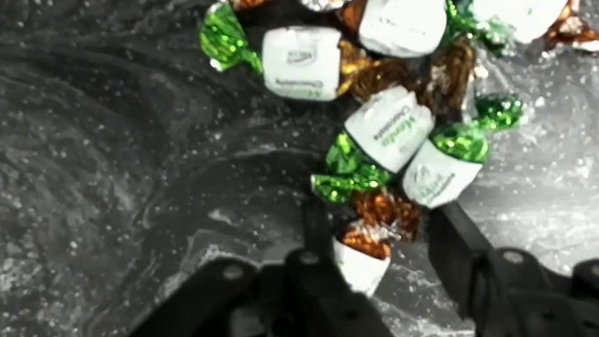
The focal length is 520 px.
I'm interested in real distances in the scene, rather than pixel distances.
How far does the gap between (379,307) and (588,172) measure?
0.270 feet

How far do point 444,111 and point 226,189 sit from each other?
0.238 ft

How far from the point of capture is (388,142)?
0.146m

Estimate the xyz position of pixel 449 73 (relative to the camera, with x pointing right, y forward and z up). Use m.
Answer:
(0.041, 0.144, 0.026)

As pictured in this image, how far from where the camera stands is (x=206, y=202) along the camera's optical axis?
0.172 meters

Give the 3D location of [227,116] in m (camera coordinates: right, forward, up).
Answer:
(-0.023, 0.160, 0.016)

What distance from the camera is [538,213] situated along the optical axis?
173 millimetres

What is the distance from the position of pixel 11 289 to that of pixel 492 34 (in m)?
0.182

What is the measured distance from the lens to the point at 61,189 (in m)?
0.170

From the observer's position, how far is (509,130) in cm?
16.2

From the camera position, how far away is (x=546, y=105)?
159 mm

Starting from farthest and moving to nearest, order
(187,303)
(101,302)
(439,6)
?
1. (101,302)
2. (439,6)
3. (187,303)

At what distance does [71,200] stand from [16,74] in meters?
0.044

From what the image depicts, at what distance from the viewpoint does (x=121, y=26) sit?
15.0 cm

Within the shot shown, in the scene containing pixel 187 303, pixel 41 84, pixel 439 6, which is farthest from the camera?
pixel 41 84

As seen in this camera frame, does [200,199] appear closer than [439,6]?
No

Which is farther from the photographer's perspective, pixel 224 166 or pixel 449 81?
pixel 224 166

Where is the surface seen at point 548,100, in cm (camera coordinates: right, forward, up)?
(7.5, 15.9, 2.0)

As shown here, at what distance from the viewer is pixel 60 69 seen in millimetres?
155

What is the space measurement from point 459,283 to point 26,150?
0.457ft

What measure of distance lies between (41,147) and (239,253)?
0.074 meters

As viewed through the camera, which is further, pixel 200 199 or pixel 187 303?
pixel 200 199

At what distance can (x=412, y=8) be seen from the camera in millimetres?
134
